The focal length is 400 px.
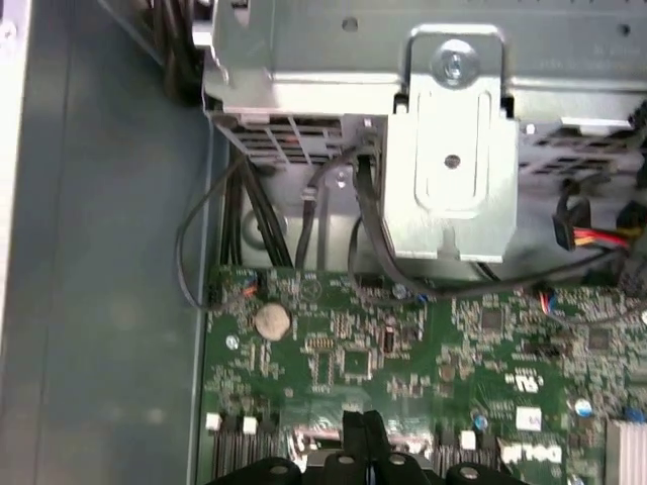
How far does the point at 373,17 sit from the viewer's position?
0.151m

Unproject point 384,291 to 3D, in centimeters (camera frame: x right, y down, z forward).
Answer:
(3.5, 2.5, 22.7)

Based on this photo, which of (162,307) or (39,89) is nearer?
(39,89)

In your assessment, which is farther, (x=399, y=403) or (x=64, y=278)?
(x=399, y=403)

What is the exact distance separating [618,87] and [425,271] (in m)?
0.127

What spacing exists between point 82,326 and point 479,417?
198 millimetres

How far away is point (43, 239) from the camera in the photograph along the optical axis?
0.355ft

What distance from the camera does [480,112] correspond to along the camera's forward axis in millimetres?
147

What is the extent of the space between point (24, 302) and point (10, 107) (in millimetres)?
49

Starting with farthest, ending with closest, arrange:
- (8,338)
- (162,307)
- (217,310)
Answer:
(217,310) → (162,307) → (8,338)

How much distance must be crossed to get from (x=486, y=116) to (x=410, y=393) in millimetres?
152

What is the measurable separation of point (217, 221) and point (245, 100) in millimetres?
107

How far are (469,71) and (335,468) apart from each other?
140 millimetres

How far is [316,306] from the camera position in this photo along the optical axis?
230mm

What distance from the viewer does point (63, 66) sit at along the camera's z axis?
0.357 feet

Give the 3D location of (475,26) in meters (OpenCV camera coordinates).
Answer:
(0.057, -0.082, 0.147)

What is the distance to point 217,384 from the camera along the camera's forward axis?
0.232 metres

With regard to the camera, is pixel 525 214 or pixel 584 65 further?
pixel 525 214

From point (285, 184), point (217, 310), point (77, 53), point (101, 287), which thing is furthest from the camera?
point (285, 184)

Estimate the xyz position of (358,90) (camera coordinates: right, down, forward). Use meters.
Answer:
(0.013, -0.060, 0.153)

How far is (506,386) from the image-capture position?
0.220m

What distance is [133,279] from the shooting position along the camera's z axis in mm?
160

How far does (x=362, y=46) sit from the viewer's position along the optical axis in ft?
0.495
